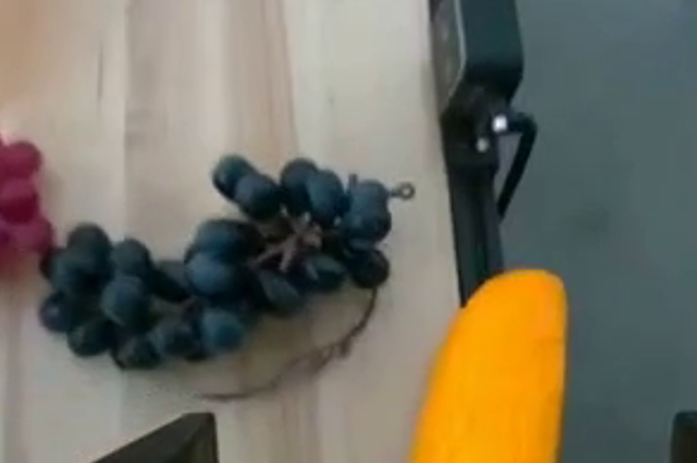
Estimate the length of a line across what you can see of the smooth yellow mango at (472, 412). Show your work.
Real size ~ 5.0 cm
Edge pixels: (424, 404), (560, 428)
Size in pixels = sqrt((560 - 424)**2 + (428 - 404)**2) = 138 px
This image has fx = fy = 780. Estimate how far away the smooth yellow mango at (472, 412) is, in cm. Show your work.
Distance = focal length * real size / size in pixels = 780 * 5.0 / 138 = 28.3 cm
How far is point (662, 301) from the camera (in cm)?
121.3
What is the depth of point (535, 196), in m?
1.237
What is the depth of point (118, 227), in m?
0.326
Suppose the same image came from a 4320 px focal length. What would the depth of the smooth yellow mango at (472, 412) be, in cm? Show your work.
Distance = focal length * real size / size in pixels = 4320 * 5.0 / 138 = 156.5 cm
